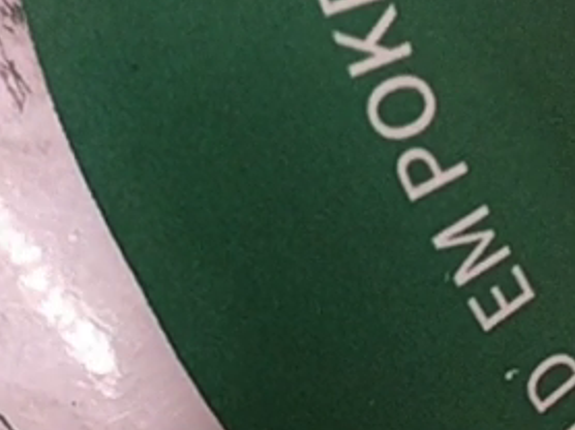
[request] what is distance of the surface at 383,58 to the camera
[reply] approx. 105mm
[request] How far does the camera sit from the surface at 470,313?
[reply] approx. 112mm
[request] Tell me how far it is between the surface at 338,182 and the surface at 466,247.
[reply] approx. 23mm
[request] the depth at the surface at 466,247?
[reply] approx. 110mm
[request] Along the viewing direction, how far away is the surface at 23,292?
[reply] approx. 112mm
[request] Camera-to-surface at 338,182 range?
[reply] approx. 108mm
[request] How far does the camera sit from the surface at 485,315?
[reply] approx. 112mm
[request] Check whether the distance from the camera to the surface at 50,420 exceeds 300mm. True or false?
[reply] false
